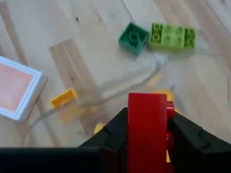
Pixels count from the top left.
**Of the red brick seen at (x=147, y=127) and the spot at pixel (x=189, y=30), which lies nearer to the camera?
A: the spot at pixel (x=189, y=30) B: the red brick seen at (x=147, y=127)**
B

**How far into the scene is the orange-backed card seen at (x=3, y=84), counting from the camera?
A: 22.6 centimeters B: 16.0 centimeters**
A

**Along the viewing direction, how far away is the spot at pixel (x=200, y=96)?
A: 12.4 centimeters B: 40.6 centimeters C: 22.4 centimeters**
C

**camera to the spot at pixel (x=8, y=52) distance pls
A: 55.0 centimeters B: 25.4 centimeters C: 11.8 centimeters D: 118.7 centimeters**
B

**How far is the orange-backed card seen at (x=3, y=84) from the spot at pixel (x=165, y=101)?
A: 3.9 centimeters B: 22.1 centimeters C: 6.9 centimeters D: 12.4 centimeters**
B

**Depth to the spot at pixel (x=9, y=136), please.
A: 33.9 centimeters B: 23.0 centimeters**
B

